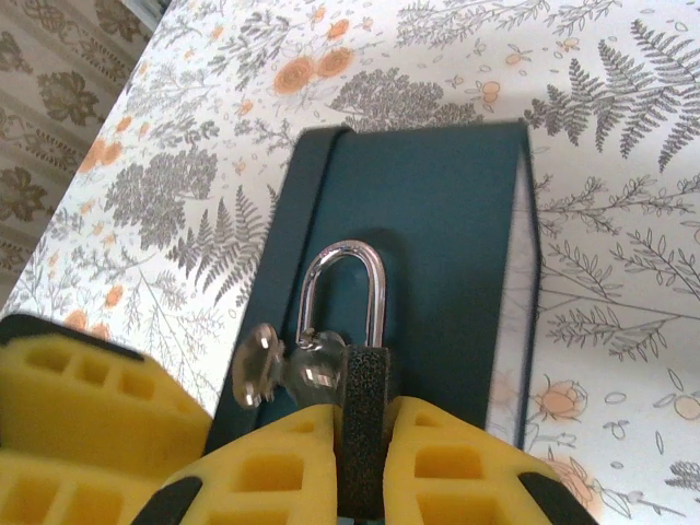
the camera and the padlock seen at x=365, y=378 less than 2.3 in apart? No
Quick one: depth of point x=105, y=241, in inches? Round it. 16 in
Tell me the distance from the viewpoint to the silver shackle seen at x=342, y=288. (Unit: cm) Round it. 12 cm
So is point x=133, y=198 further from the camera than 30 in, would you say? No
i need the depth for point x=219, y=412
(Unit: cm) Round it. 12 cm
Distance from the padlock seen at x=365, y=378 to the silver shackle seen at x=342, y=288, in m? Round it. 0.04 m
